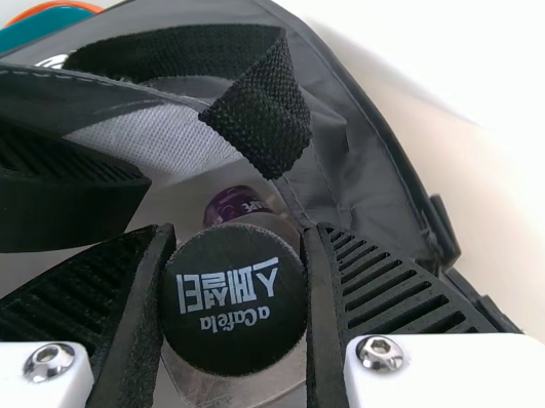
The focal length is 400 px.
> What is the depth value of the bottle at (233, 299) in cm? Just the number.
9.7
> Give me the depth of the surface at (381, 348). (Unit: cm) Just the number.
6.6
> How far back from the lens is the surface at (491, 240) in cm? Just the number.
34.0
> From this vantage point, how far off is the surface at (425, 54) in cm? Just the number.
39.1
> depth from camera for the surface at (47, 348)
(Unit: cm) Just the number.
6.3
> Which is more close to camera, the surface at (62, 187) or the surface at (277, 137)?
surface at (62, 187)
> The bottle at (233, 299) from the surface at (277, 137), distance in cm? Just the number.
5.3
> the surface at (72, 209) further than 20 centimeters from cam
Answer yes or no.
no
